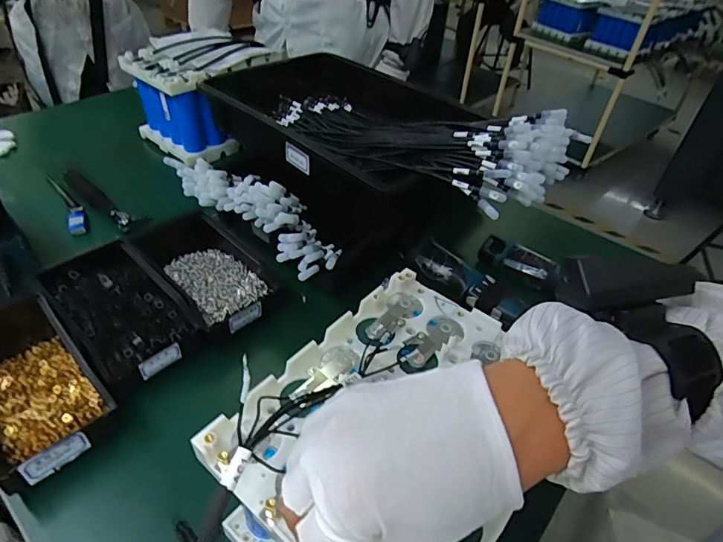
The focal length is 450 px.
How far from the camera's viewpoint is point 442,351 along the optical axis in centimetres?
36.1

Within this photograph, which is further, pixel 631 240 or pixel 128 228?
pixel 631 240

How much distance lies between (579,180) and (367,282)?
95.10 inches

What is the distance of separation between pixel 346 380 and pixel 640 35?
2717mm

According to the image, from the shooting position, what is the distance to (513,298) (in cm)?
57.7

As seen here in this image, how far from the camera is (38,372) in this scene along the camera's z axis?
1.550ft

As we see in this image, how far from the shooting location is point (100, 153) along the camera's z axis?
1.044 m

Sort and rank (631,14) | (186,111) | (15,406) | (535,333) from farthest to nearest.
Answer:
(631,14)
(186,111)
(15,406)
(535,333)

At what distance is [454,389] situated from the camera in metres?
0.216

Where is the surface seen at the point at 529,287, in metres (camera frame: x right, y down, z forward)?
(0.239, 0.024, 0.644)

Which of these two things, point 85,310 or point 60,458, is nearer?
point 60,458

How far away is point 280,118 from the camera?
767 millimetres

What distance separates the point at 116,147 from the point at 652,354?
3.656 feet

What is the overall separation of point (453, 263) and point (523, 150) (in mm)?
172

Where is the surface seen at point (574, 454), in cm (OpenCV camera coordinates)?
(9.5, 8.2, 20.3)

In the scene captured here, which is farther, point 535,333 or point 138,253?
point 138,253

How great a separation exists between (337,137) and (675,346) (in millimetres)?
559

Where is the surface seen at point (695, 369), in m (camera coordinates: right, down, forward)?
(0.175, 0.052, 0.238)

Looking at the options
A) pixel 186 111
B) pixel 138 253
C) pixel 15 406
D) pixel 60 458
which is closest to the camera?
pixel 60 458

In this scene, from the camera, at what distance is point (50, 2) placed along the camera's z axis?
1161 millimetres

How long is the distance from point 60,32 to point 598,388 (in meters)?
1.501

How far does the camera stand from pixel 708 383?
0.239 meters

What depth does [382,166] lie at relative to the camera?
59.0 cm
